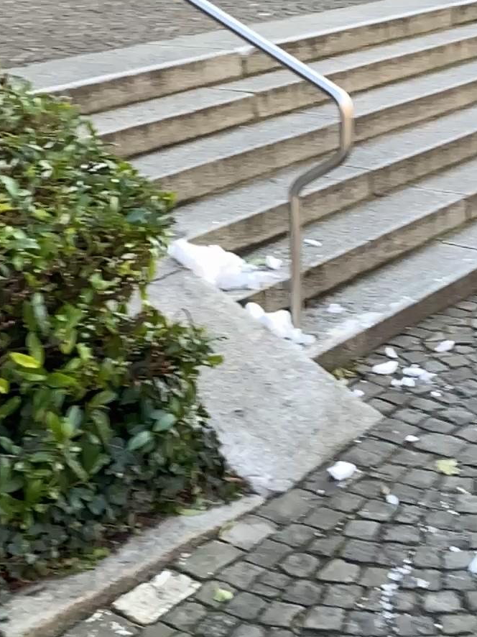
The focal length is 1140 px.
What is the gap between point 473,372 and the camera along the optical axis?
398cm

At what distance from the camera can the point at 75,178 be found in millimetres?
3047

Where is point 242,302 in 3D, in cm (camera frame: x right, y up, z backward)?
(1, 6, -398)

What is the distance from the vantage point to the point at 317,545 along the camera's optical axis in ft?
9.93

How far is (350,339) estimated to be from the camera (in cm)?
412

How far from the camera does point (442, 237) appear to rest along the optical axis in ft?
16.3

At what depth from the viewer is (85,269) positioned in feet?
9.59

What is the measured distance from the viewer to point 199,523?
3111 millimetres

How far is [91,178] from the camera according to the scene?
310 centimetres

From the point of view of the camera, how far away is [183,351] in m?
3.09
